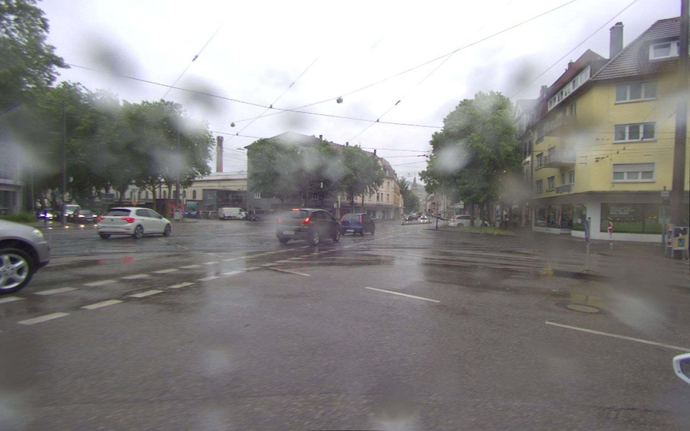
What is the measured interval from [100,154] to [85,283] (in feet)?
208

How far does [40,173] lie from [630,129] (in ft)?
344

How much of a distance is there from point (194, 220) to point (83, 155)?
1095 inches

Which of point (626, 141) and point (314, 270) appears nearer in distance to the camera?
point (314, 270)

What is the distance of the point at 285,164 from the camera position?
2308 inches

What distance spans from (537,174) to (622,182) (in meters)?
12.5

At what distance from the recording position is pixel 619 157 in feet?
84.3

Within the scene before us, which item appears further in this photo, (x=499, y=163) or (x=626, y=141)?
(x=499, y=163)

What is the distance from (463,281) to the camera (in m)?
7.54

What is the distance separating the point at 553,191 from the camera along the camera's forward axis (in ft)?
109

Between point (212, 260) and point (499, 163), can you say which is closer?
point (212, 260)

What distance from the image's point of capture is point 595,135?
26.4 metres

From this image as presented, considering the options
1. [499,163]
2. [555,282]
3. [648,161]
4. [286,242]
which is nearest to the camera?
[555,282]

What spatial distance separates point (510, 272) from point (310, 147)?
58128 mm

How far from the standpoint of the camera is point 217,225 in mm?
66908

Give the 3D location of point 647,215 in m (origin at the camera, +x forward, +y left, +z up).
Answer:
(25.03, -21.24, 0.19)

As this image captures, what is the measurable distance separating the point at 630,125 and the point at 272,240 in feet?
88.6

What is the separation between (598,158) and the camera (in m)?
26.3

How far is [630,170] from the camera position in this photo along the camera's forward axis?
2566 centimetres

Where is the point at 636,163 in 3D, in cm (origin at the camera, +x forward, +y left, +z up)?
(2535, -2068, 376)

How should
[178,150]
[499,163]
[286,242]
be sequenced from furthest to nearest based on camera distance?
[178,150]
[499,163]
[286,242]

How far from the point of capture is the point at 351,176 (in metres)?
66.3

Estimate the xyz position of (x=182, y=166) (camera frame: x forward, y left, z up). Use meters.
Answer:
(64.62, 30.14, 8.97)
